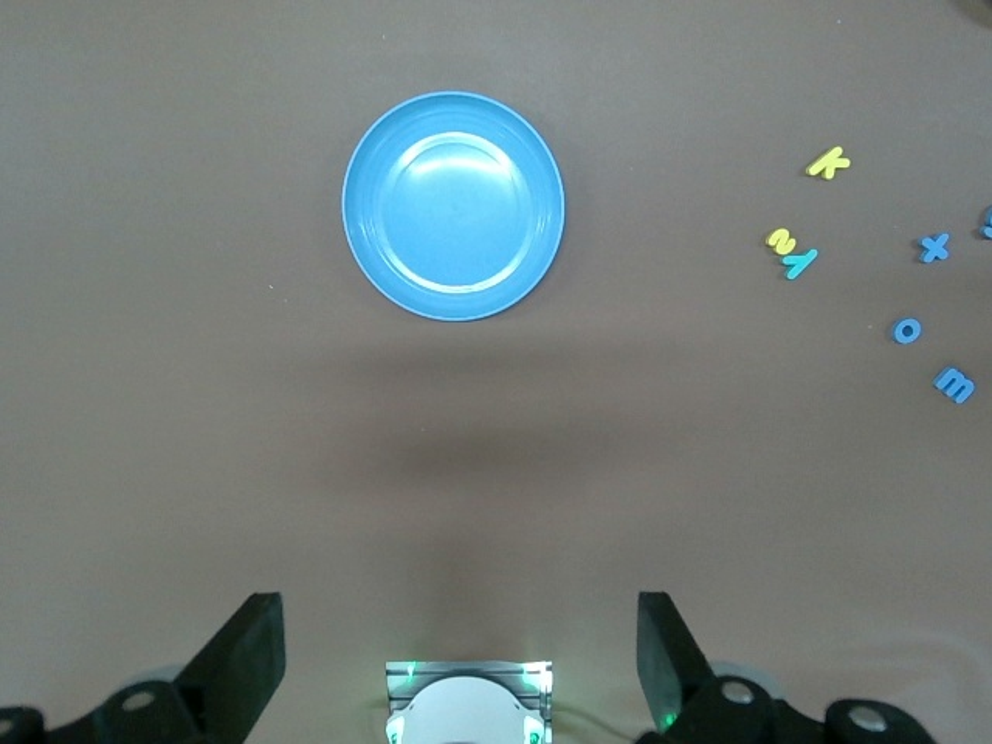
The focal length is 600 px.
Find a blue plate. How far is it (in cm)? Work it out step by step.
Pixel: (453, 197)
Edges: (453, 92), (453, 320)
Span in the image = 320 − 92 = 228 px
True span ≈ 19.8 cm
Distance = focal length × true span / span in the image = 600 × 19.8 / 228 = 52.1 cm
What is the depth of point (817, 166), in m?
0.55
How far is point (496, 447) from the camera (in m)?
0.62
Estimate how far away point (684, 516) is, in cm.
65.0
